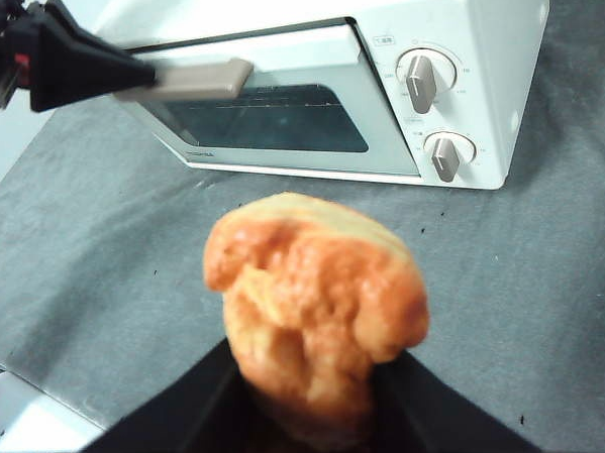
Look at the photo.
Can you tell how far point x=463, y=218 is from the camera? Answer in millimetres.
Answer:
387 mm from the camera.
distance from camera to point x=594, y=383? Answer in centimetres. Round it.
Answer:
About 29 cm.
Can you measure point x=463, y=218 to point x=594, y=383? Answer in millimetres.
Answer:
Somewhere around 153 mm.
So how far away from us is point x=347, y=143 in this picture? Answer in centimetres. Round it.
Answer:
Depth: 39 cm.
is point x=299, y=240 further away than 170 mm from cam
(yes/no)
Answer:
no
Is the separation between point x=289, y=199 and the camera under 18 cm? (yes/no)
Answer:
yes
